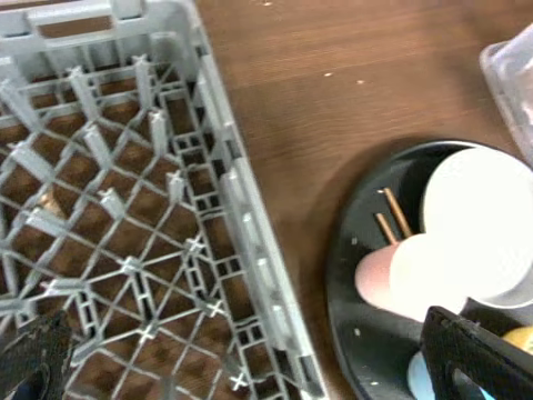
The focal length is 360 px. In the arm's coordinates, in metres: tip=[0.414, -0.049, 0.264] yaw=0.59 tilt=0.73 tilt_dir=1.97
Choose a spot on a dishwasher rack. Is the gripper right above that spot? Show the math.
Dishwasher rack: at (229, 192)
Where the gripper would land: (201, 305)
Offset right in the image ≈ 0.019 m
Offset up in the image ≈ 0.100 m
Image right, in the arm's axes = (cos(yaw), sin(yaw)) = (cos(0.59), sin(0.59)) = (0.831, 0.556)
Image up, in the arm's axes = (-sin(yaw), cos(yaw)) = (-0.556, 0.831)
Move = offset right × image right + offset up × image up = 0.019 × (0.831, 0.556) + 0.100 × (-0.556, 0.831) = (-0.040, 0.094) m
New position = tip + move = (0.414, -0.049) + (-0.040, 0.094) = (0.374, 0.045) m
Length of the move = √((-0.040)² + 0.094²) = 0.102 m
Lined up (within 0.02 m)? 0.102 ≥ 0.02, so no
